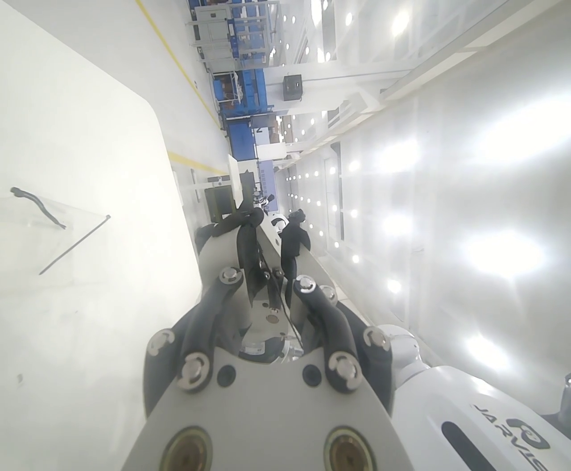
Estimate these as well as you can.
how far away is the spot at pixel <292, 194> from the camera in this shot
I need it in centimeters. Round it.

826

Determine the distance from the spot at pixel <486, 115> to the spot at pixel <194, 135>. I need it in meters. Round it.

6.15

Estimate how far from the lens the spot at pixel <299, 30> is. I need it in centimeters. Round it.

603

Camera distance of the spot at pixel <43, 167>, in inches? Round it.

10

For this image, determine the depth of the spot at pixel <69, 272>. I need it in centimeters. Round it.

26

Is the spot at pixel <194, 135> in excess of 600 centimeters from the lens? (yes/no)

no

